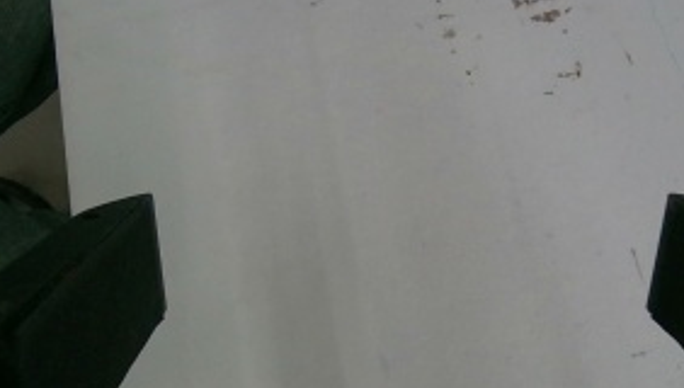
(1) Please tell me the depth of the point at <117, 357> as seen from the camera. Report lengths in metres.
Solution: The camera is 0.081 m from the point at <117, 357>.
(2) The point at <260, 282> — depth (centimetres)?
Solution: Around 22.1 cm.
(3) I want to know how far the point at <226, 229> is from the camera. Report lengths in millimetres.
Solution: It's 226 mm away.
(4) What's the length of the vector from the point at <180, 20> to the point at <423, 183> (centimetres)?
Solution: Close to 13.7 cm.
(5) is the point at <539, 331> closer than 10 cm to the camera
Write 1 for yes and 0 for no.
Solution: 0
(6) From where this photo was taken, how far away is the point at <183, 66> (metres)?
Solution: Close to 0.244 m.
